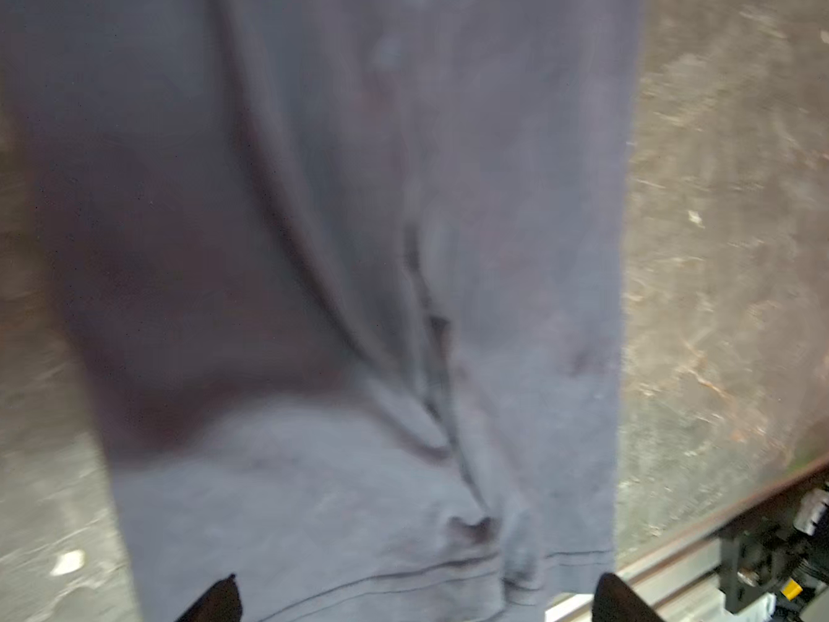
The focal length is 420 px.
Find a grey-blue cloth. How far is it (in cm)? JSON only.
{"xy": [328, 177], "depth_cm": 15.2}
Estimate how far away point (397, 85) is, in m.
0.155
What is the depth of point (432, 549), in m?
0.201
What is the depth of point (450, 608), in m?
0.202
